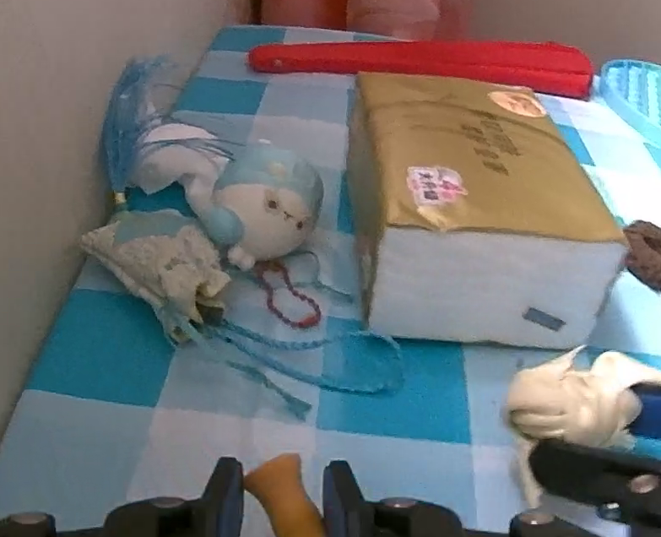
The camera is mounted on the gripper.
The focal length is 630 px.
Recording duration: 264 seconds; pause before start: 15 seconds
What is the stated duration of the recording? 264 seconds
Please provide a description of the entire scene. A table covered with a blue and white checked cloth holds a gold and white package, a long red object, a small plush toy and a lacy pouch with blue cords. A string of red beads lies near the toy, and a cream-coloured bundle of fabric is at the right. Black gripper jaws at the bottom edge are positioned around a tan, rounded object.
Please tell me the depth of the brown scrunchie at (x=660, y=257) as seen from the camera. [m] Roughly 0.300 meters
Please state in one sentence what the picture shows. The picture shows a robotic gripper in front of various small items arranged on a checked tablecloth.
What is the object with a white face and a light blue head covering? It is a small plush toy.
